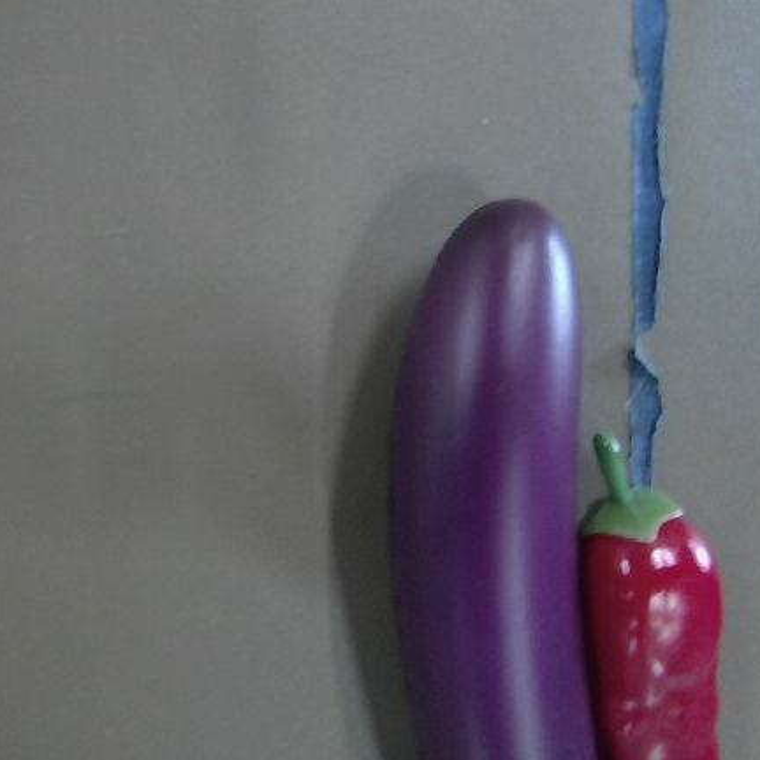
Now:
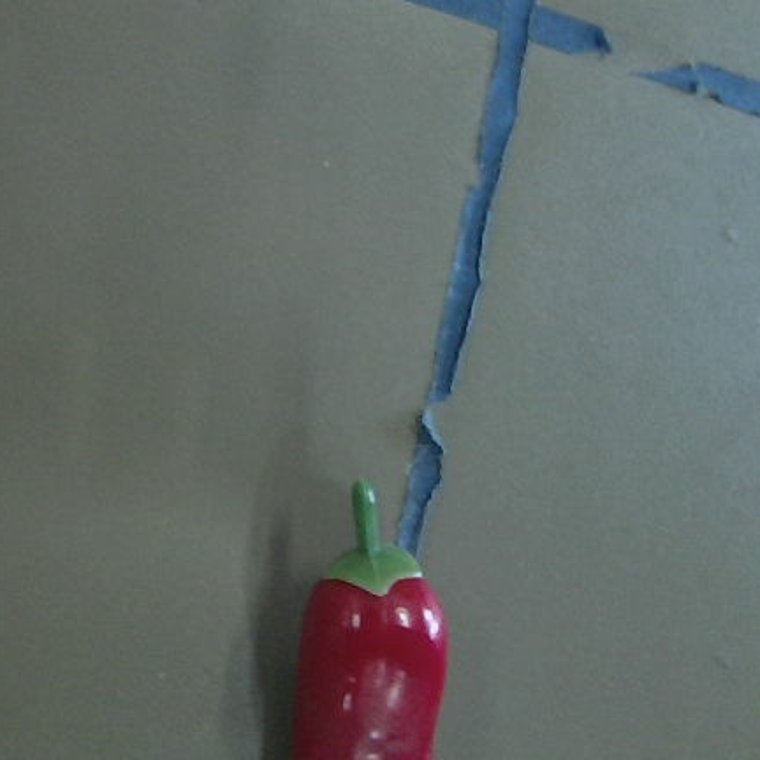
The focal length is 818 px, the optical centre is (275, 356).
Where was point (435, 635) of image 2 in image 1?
[706, 568]
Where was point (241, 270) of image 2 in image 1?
[424, 248]
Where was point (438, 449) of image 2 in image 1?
[654, 379]
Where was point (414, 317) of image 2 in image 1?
[604, 253]
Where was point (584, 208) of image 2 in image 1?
[759, 96]
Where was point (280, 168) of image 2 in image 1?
[440, 137]
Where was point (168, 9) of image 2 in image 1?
[298, 9]
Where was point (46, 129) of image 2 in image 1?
[212, 160]
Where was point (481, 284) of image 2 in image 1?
[665, 202]
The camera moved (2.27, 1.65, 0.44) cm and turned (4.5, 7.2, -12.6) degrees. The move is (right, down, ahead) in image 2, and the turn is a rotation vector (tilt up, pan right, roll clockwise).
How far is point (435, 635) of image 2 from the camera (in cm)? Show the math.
Same point in image 1: (706, 568)
Lens distortion: small
Without the rotation = (706, 568) rotated by (-4.5, -7.2, 12.6) degrees = (532, 701)
Shift in x = 532 - 435 = 97 px
Pixels from centre = 532 - 275 = 257 px
Depth = (focal length * move right - pixels from centre * move ahead) / shift = (818 * 2.27 - 257 * 0.44) / 97 = (1856.86 - 113.08) / 97 = 1743.78 / 97 = 18.0 cm
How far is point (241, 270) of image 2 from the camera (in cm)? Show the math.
Same point in image 1: (424, 248)
Lens distortion: small
Without the rotation = (424, 248) rotated by (-4.5, -7.2, 12.6) degrees = (332, 337)
Shift in x = 332 - 241 = 91 px
Pixels from centre = 332 - 275 = 57 px
Depth = (focal length * move right - pixels from centre * move ahead) / shift = (818 * 2.27 - 57 * 0.44) / 91 = (1856.86 - 25.08) / 91 = 1831.78 / 91 = 20.1 cm
